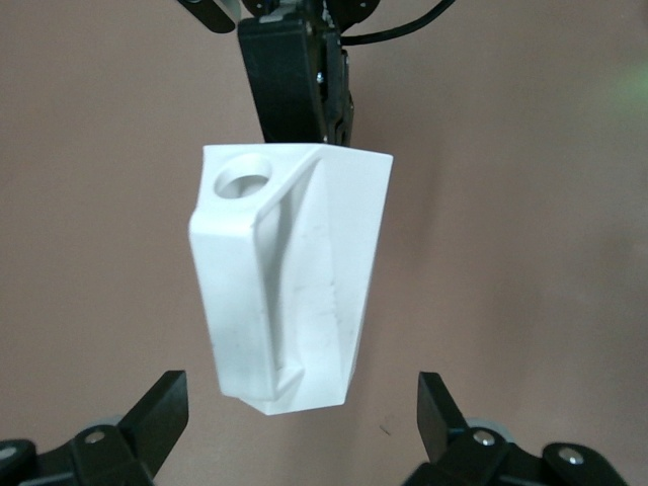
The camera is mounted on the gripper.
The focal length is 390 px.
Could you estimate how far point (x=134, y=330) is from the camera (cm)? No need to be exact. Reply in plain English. Roughly 49 centimeters.
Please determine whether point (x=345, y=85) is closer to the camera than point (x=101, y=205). yes
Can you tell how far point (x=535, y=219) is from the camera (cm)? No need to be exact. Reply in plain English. 49 centimeters, roughly.
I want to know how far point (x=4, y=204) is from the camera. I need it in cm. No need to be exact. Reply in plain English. It's about 48 centimeters away.
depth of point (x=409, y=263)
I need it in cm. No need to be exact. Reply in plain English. 49 centimeters, roughly.
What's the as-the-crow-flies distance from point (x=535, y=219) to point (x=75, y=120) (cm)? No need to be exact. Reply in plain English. Approximately 58 centimeters.
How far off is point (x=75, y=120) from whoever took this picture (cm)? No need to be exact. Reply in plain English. 48 centimeters, roughly.
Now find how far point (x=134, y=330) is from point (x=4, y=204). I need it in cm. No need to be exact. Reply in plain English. ~22 centimeters
